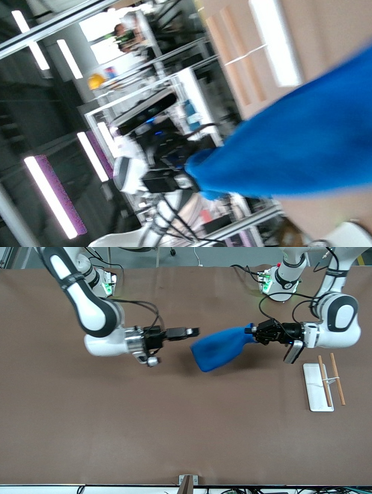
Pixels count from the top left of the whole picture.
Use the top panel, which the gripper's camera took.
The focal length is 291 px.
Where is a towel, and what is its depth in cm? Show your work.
Location: (320, 145)
Edge pixels: (293, 91), (349, 186)
Size in the image = √((349 − 293)² + (186 − 91)²) = 110 px
True size ≈ 9.8 cm
Depth = focal length × true size / size in the image = 291 × 9.8 / 110 = 25.9 cm
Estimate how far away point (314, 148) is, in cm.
25.5
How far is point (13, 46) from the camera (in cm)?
108.5
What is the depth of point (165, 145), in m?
0.396
